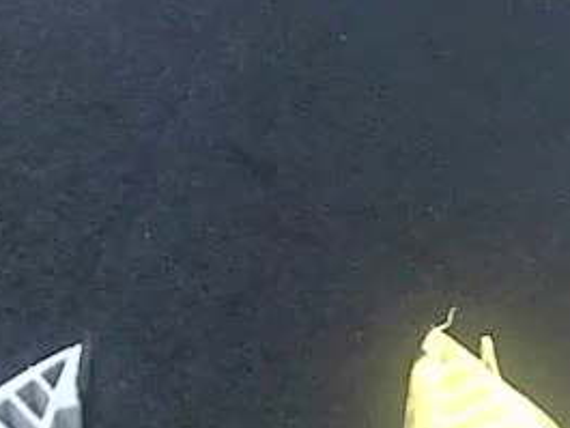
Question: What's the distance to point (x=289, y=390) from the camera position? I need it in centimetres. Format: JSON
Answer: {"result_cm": 25.2}

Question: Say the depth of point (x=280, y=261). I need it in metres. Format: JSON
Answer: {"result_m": 0.283}

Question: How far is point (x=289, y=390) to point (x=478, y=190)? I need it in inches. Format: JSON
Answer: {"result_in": 4.3}

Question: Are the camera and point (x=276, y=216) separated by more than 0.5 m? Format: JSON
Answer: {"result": false}

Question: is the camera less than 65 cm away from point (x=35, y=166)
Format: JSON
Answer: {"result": true}

